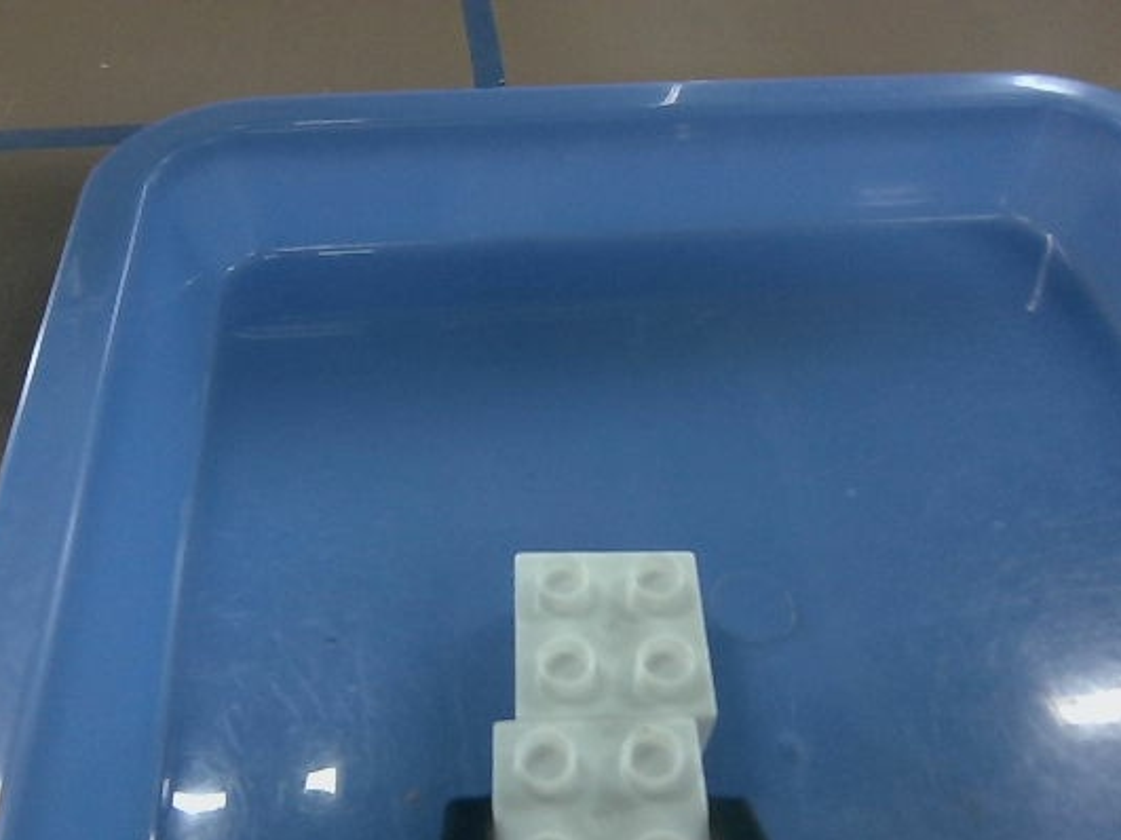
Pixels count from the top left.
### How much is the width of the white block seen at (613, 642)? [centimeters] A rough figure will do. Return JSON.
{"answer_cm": 3}

